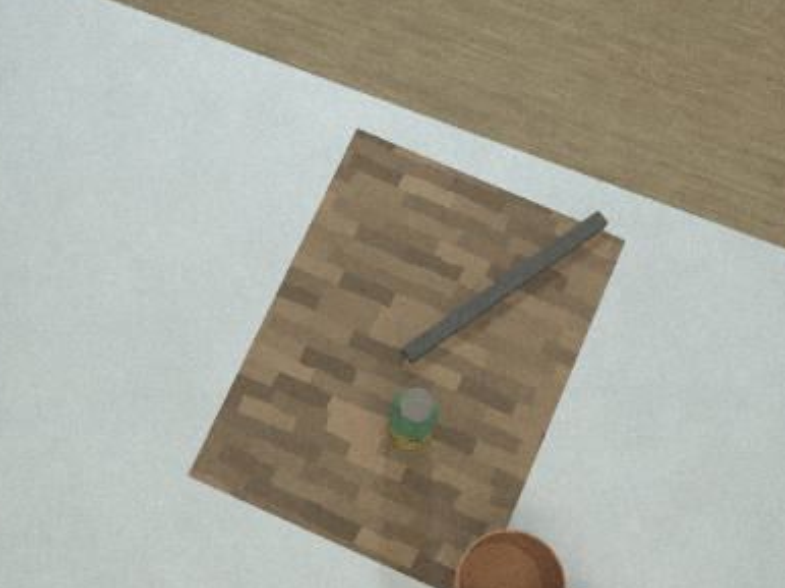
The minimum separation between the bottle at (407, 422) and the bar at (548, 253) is 0.04 m.
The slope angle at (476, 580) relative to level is 0 degrees.
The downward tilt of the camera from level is 73 degrees.
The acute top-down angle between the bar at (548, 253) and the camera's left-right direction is 36 degrees.
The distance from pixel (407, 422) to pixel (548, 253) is 0.27 m.
